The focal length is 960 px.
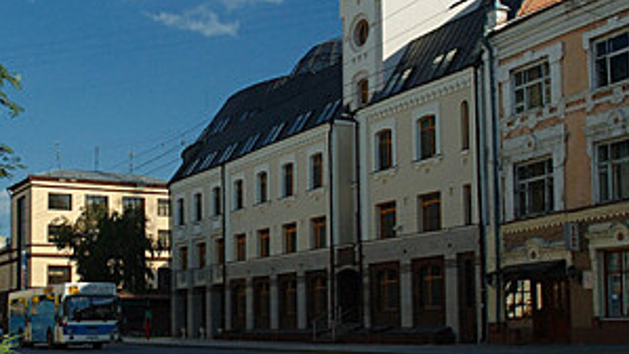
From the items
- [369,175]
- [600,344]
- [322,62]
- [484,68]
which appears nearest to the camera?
[600,344]

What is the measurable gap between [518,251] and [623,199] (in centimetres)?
481

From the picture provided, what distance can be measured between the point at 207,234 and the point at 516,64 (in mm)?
26942

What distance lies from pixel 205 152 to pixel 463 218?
26.8 m

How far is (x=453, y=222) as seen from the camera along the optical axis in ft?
120

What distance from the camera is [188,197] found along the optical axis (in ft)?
194

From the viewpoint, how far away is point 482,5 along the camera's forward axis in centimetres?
3944

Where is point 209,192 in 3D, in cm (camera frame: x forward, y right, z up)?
(5666, -627, -94)

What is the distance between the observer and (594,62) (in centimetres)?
3110

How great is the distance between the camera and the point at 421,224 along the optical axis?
3850 cm

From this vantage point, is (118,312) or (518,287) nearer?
(518,287)

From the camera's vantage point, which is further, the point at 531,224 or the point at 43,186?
the point at 43,186

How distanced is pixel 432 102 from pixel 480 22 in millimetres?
3458

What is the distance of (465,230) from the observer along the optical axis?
1405 inches

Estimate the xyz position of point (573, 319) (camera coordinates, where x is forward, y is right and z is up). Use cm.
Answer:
(3087, 798, -444)

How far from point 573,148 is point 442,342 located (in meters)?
8.74

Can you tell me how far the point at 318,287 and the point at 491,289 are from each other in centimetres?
1256

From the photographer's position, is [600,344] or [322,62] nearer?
[600,344]

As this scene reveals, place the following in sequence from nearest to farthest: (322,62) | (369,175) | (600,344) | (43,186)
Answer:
(600,344) < (369,175) < (322,62) < (43,186)

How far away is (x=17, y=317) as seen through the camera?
44889 millimetres

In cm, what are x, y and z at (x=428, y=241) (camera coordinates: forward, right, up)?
(3759, 431, -248)

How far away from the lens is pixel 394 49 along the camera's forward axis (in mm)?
42466

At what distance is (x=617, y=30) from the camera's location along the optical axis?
30233 millimetres
